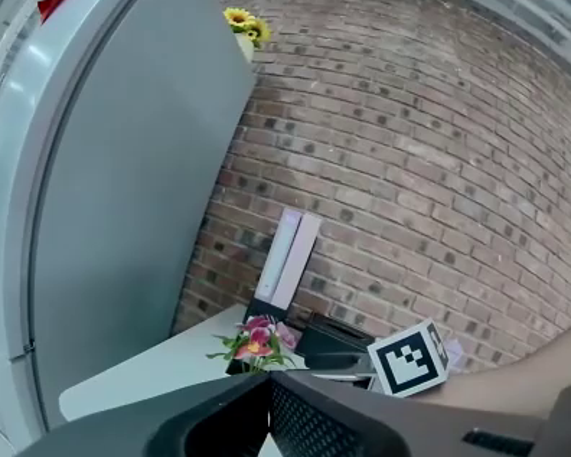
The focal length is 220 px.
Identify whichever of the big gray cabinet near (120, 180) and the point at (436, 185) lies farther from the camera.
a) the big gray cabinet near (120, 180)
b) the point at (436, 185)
b)
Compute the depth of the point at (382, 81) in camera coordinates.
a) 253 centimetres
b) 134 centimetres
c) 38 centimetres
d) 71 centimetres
d)
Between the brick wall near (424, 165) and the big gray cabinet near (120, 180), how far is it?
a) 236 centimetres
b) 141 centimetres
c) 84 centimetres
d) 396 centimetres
c)
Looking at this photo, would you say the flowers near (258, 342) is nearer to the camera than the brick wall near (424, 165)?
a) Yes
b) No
a)
